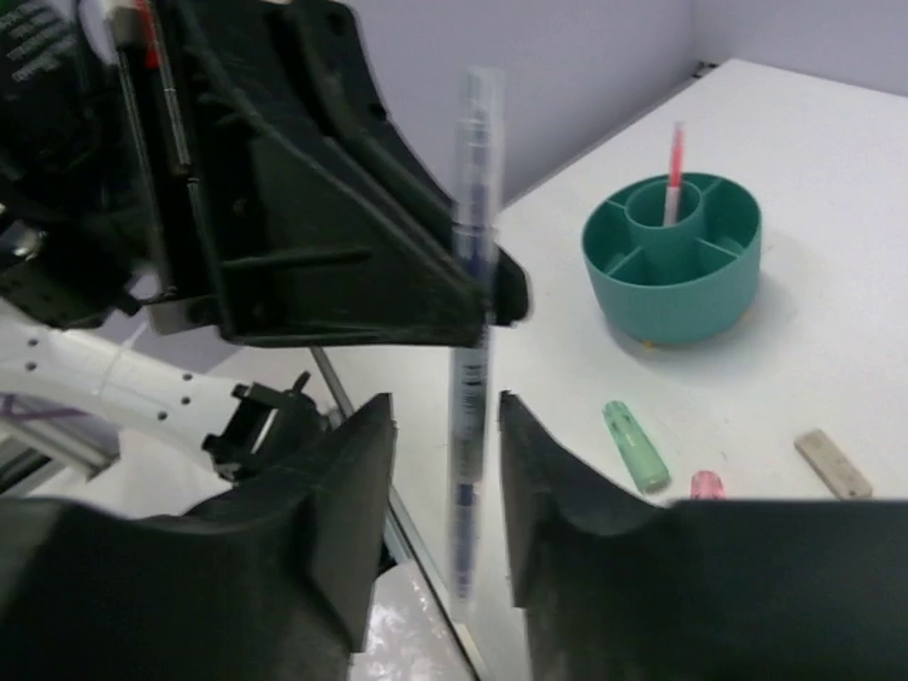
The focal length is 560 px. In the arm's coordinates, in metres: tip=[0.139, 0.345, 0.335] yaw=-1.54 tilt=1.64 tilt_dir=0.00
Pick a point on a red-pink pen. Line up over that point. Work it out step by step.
Red-pink pen: pixel (674, 170)
Spot straight below the gripper: below the image
Offset right in the image ≈ 0.122 m
Offset up in the image ≈ 0.335 m
Image right, in the arm's axes = (cos(yaw), sin(yaw)) = (cos(-1.54), sin(-1.54)) = (0.031, -1.000)
Image up, in the arm's axes = (-sin(yaw), cos(yaw)) = (1.000, 0.031)
Move = offset right × image right + offset up × image up = 0.122 × (0.031, -1.000) + 0.335 × (1.000, 0.031) = (0.339, -0.112) m
New position = tip + move = (0.139, 0.345) + (0.339, -0.112) = (0.478, 0.233) m
Length of the move = √(0.339² + (-0.112)²) = 0.357 m
Lined up already (within 0.02 m)? 0.357 ≥ 0.02, so no
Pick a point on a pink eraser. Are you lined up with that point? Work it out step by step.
Pink eraser: pixel (707, 485)
Spot straight below the gripper: below the image
Offset right in the image ≈ 0.076 m
Offset up in the image ≈ 0.121 m
Image right, in the arm's axes = (cos(yaw), sin(yaw)) = (cos(-1.54), sin(-1.54)) = (0.031, -1.000)
Image up, in the arm's axes = (-sin(yaw), cos(yaw)) = (1.000, 0.031)
Move = offset right × image right + offset up × image up = 0.076 × (0.031, -1.000) + 0.121 × (1.000, 0.031) = (0.123, -0.072) m
New position = tip + move = (0.139, 0.345) + (0.123, -0.072) = (0.262, 0.273) m
Length of the move = √(0.123² + (-0.072)²) = 0.143 m
Lined up (within 0.02 m)? 0.143 ≥ 0.02, so no
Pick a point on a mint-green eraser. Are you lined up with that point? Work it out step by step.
Mint-green eraser: pixel (637, 446)
Spot straight below the gripper: below the image
Offset right in the image ≈ 0.033 m
Offset up in the image ≈ 0.163 m
Image right, in the arm's axes = (cos(yaw), sin(yaw)) = (cos(-1.54), sin(-1.54)) = (0.031, -1.000)
Image up, in the arm's axes = (-sin(yaw), cos(yaw)) = (1.000, 0.031)
Move = offset right × image right + offset up × image up = 0.033 × (0.031, -1.000) + 0.163 × (1.000, 0.031) = (0.164, -0.028) m
New position = tip + move = (0.139, 0.345) + (0.164, -0.028) = (0.303, 0.317) m
Length of the move = √(0.164² + (-0.028)²) = 0.166 m
Lined up (within 0.02 m)? 0.166 ≥ 0.02, so no
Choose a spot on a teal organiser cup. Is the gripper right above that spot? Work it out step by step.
Teal organiser cup: pixel (697, 305)
Spot straight below the gripper: below the image
Offset right in the image ≈ 0.109 m
Offset up in the image ≈ 0.244 m
Image right, in the arm's axes = (cos(yaw), sin(yaw)) = (cos(-1.54), sin(-1.54)) = (0.031, -1.000)
Image up, in the arm's axes = (-sin(yaw), cos(yaw)) = (1.000, 0.031)
Move = offset right × image right + offset up × image up = 0.109 × (0.031, -1.000) + 0.244 × (1.000, 0.031) = (0.247, -0.101) m
New position = tip + move = (0.139, 0.345) + (0.247, -0.101) = (0.386, 0.244) m
Length of the move = √(0.247² + (-0.101)²) = 0.267 m
Lined up (within 0.02 m)? 0.267 ≥ 0.02, so no
